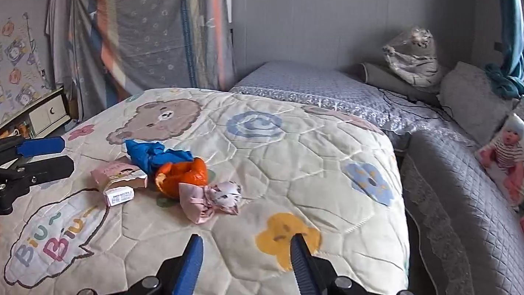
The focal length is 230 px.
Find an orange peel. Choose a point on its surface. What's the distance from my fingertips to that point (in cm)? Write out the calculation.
Where the fingertips would meet: at (249, 243), depth: about 12.9 cm
Orange peel: at (181, 176), depth: about 25.6 cm
Ahead = object depth - fingertip depth = 25.6 - 12.9 = 12.7 cm
Right of the fingertips: about -7.8 cm
Down from the fingertips: about -4.2 cm
Straight-line distance = sqrt(ahead^2 + right^2 + down^2) = sqrt(12.7^2 + (-7.8)^2 + (-4.2)^2) = 15.5 cm
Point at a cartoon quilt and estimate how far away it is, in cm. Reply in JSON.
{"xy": [284, 148], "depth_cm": 34.3}
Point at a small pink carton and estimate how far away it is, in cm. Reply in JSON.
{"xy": [121, 179], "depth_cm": 24.8}
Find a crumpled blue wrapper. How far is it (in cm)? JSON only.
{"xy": [152, 157], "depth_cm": 28.7}
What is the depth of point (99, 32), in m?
1.328
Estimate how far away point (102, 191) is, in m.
0.247
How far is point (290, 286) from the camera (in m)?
0.169
